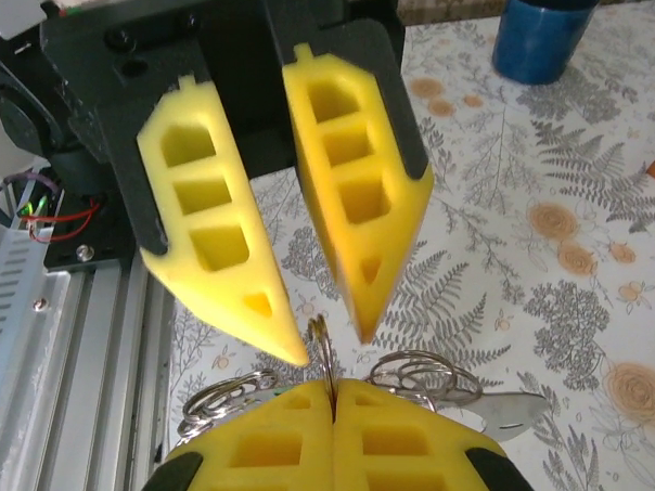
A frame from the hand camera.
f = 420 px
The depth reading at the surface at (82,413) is 280 mm.
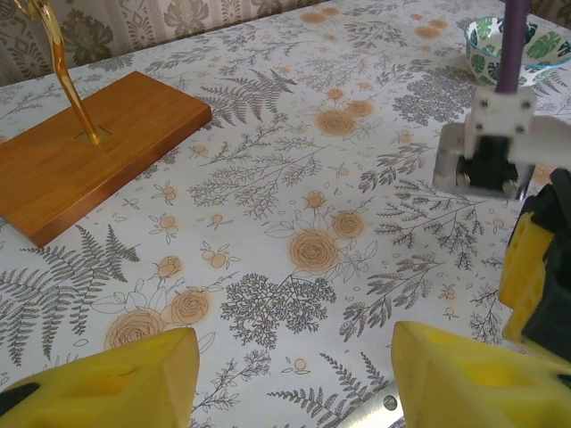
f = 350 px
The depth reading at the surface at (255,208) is 315 mm.
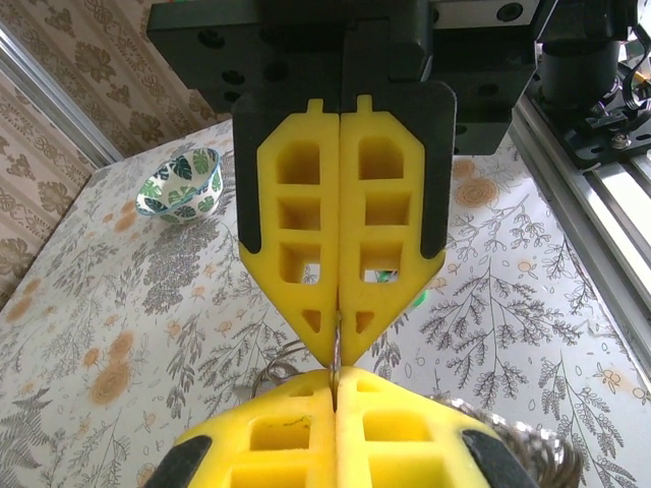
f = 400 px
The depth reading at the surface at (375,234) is 92 mm.
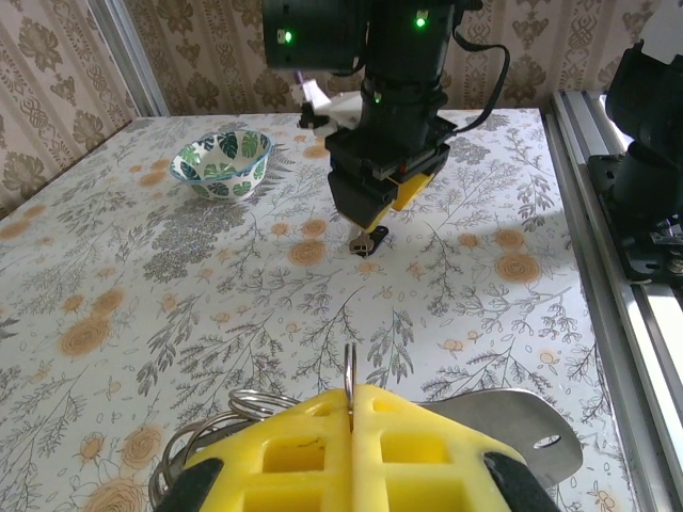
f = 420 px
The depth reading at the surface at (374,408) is 82 mm.
